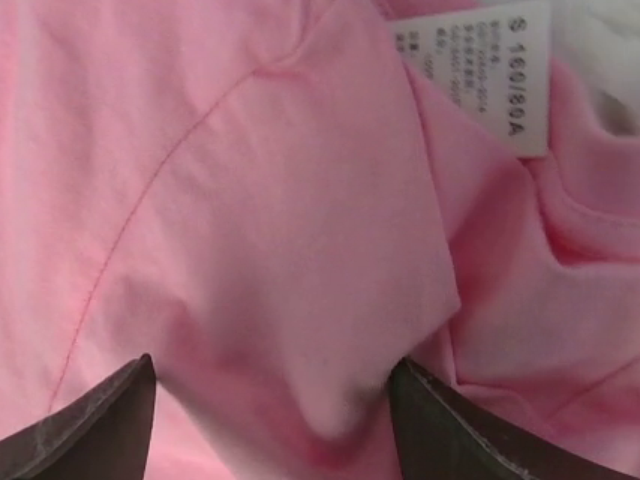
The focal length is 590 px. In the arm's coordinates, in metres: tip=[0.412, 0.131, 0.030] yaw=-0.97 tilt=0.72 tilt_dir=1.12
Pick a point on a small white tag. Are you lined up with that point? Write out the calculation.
Small white tag: pixel (486, 54)
Where the gripper would land if lowered straight down: (277, 369)
Offset right in the picture ≈ 0.045 m
Offset up in the picture ≈ 0.075 m
Picture right, in the arm's axes = (cos(yaw), sin(yaw)) = (cos(-0.97), sin(-0.97)) = (0.565, -0.825)
Picture up, in the arm's axes = (-sin(yaw), cos(yaw)) = (0.825, 0.565)
Move = offset right · picture right + offset up · picture up = 0.045 · (0.565, -0.825) + 0.075 · (0.825, 0.565) = (0.087, 0.005) m
Goal = tip + move = (0.412, 0.131) + (0.087, 0.005) = (0.499, 0.136) m
Distance to move = √(0.087² + 0.005²) = 0.087 m
Lined up (within 0.02 m)? 0.087 ≥ 0.02, so no
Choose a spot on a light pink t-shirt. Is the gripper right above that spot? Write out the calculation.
Light pink t-shirt: pixel (189, 162)
Where the gripper would land if lowered straight down: (277, 369)
Offset right in the picture ≈ -0.025 m
Offset up in the picture ≈ 0.051 m
Picture right, in the arm's axes = (cos(yaw), sin(yaw)) = (cos(-0.97), sin(-0.97)) = (0.565, -0.825)
Picture up, in the arm's axes = (-sin(yaw), cos(yaw)) = (0.825, 0.565)
Move = offset right · picture right + offset up · picture up = -0.025 · (0.565, -0.825) + 0.051 · (0.825, 0.565) = (0.028, 0.049) m
Goal = tip + move = (0.412, 0.131) + (0.028, 0.049) = (0.440, 0.180) m
Distance to move = √(0.028² + 0.049²) = 0.056 m
Lined up (within 0.02 m)? 0.056 ≥ 0.02, so no
